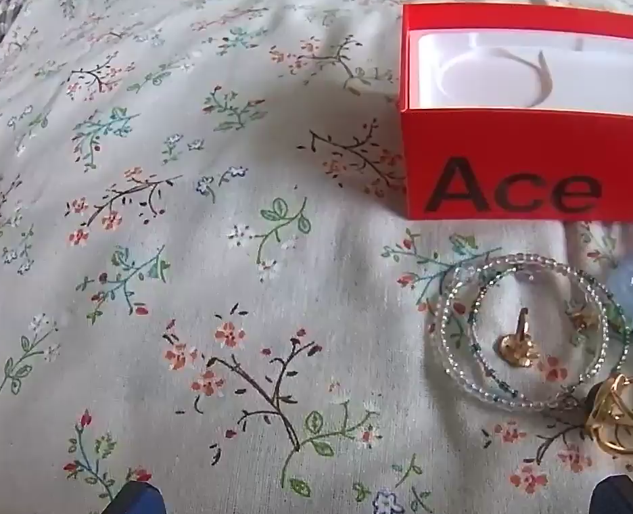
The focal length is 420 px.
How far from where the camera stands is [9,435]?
0.166 metres

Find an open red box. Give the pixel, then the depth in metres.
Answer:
[602, 183], 0.173 metres

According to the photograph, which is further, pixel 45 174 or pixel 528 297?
pixel 45 174

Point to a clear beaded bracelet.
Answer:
(450, 341)

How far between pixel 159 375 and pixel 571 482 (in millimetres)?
147

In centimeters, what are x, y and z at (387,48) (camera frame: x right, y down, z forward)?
(4.0, -13.1, 28.7)

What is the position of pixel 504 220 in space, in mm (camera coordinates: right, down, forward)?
(79, -17, 199)

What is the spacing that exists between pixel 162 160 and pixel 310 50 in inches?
4.73

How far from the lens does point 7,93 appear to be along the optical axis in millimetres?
370

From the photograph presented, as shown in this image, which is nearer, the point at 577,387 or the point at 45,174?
the point at 577,387

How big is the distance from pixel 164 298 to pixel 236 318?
1.31 inches

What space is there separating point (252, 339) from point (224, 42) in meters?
0.235

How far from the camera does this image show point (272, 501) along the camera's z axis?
5.48 inches

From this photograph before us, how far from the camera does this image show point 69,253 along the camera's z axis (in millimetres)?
220

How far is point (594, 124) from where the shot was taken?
5.97 inches

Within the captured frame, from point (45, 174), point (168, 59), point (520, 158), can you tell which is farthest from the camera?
point (168, 59)

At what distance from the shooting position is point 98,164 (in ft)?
0.852

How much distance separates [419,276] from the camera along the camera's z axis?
0.187 m

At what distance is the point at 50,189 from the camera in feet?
0.841
